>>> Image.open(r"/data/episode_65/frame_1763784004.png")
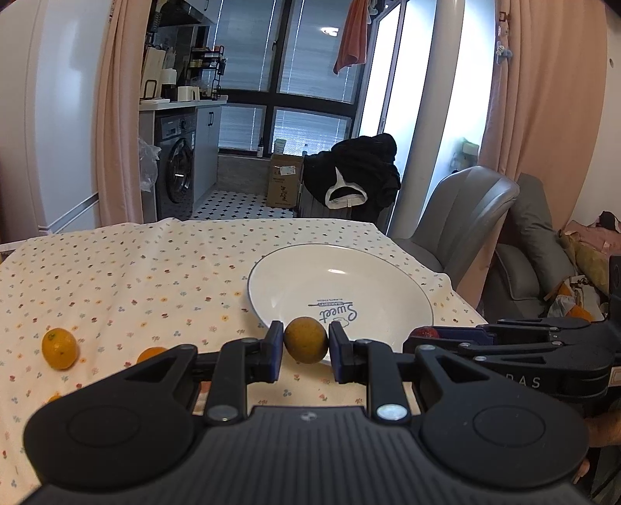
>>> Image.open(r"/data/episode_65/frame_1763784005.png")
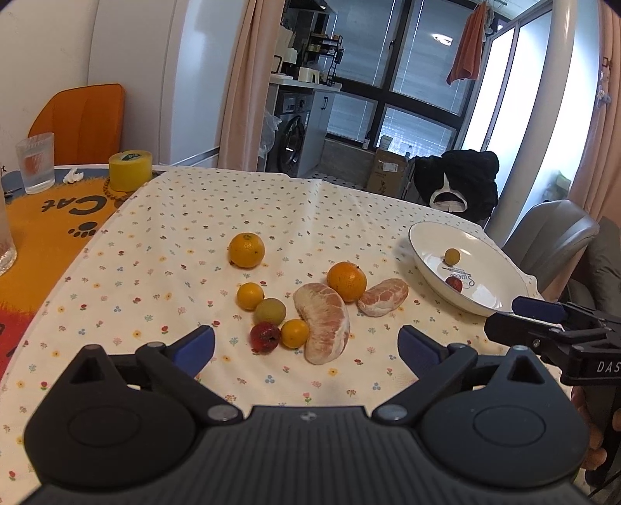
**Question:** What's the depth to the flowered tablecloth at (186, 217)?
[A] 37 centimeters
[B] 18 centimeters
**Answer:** A

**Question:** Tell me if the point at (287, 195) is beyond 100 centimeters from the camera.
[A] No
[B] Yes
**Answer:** A

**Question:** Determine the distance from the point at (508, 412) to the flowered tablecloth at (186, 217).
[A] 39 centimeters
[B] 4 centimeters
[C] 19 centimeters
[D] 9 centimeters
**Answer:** A

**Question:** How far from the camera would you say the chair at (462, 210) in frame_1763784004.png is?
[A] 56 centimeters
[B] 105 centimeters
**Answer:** B

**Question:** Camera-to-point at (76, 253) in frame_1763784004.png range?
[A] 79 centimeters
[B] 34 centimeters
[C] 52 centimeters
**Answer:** B

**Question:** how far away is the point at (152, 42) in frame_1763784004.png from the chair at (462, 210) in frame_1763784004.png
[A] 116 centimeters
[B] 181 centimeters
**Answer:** B

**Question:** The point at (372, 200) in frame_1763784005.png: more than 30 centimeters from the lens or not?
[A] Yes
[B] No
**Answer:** A

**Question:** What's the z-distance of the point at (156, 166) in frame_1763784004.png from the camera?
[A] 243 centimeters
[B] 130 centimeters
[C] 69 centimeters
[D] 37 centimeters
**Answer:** B

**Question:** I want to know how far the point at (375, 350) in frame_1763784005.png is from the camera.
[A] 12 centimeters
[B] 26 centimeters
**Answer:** B

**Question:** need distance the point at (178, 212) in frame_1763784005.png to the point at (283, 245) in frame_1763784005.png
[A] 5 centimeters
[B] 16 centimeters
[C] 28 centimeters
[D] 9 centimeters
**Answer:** B

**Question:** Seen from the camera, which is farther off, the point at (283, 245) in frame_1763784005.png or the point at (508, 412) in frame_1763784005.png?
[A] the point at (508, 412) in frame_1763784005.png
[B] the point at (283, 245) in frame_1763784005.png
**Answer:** B

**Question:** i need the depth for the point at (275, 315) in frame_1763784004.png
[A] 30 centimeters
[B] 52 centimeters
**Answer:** A

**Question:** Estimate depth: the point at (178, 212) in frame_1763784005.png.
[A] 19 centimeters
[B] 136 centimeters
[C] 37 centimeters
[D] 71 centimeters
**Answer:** C

